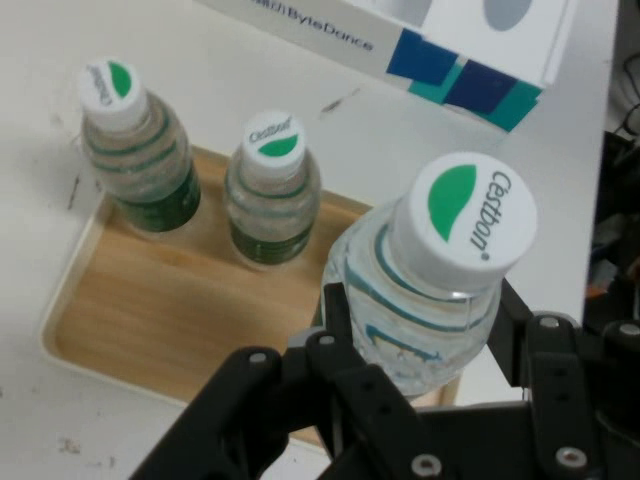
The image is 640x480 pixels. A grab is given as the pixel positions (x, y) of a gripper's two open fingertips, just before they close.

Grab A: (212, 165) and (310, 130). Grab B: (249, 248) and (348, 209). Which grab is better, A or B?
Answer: A

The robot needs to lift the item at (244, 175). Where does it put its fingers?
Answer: [[204, 161], [336, 176]]

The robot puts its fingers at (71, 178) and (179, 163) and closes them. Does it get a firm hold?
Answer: No

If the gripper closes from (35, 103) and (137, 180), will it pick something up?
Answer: No

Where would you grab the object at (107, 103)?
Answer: [[42, 130], [194, 108]]

